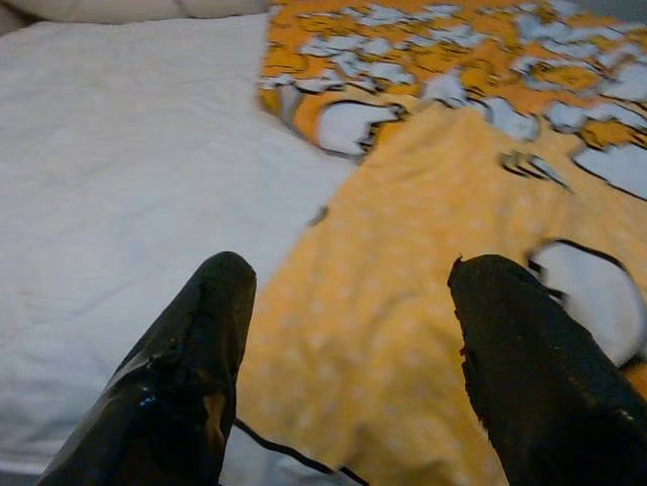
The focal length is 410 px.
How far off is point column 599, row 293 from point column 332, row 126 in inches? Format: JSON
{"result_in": 14.4}
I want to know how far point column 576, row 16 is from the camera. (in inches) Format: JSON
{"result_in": 40.8}
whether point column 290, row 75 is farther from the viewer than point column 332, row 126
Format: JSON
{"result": true}
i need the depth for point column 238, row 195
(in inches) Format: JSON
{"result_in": 18.8}
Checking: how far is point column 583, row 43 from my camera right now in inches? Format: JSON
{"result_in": 33.9}
